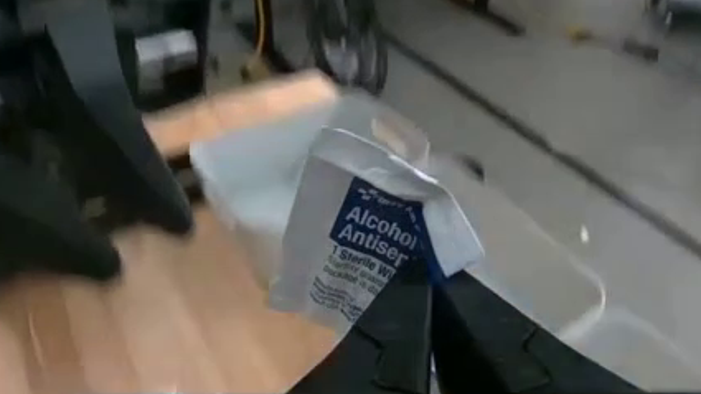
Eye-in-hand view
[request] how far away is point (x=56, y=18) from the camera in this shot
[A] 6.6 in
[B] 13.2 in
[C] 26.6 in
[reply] [A] 6.6 in
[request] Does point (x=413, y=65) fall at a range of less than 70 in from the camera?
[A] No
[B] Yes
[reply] [A] No
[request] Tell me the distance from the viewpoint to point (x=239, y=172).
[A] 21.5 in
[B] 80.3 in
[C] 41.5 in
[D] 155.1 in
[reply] [A] 21.5 in
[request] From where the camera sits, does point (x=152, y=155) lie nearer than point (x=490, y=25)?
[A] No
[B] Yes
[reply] [B] Yes
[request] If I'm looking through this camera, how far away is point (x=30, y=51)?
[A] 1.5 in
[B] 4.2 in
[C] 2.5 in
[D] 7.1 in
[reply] [D] 7.1 in
